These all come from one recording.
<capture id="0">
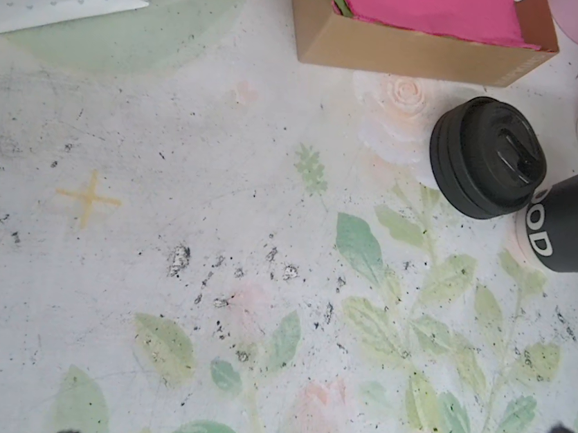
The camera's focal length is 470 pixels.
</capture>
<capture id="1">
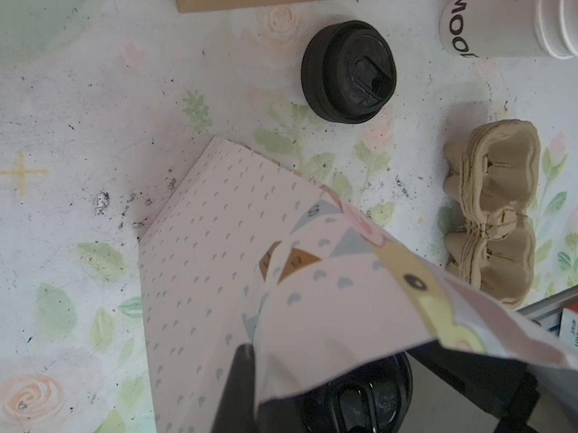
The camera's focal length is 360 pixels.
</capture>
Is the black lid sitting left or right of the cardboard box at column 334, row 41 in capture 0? Right
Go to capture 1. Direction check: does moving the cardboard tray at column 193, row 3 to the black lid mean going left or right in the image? Right
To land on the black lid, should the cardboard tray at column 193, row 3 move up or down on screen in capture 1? Down
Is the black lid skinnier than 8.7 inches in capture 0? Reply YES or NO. YES
